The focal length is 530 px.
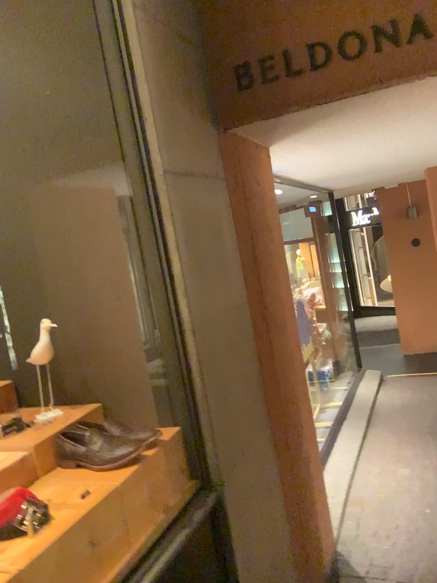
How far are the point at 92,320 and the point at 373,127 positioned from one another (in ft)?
5.58

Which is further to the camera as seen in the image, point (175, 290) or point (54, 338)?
point (54, 338)

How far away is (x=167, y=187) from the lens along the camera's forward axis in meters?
1.66

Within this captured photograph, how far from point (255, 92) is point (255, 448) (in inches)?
53.6

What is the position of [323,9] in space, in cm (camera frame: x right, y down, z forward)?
(37, -101, 188)

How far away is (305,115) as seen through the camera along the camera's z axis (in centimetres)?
210

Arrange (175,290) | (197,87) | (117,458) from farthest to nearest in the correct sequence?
1. (197,87)
2. (175,290)
3. (117,458)

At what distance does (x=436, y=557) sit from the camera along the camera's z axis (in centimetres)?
271

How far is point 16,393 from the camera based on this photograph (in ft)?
6.23

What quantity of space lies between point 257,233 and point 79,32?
1122mm

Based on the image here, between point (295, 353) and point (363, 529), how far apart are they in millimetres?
1233

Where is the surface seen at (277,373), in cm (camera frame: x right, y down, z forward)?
(26, 36, 234)

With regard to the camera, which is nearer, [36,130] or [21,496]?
[21,496]

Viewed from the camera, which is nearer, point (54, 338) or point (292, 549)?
point (54, 338)

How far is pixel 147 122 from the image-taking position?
1601 millimetres

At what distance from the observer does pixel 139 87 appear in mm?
1599

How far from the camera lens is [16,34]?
5.68ft

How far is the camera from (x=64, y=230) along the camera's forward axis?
178 centimetres

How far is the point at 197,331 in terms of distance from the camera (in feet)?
5.68

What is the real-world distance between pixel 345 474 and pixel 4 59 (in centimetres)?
332

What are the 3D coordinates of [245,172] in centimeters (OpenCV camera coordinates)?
(12, -52, 232)

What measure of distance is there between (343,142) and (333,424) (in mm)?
2784

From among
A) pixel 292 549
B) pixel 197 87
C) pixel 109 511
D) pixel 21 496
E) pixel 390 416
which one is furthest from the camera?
pixel 390 416
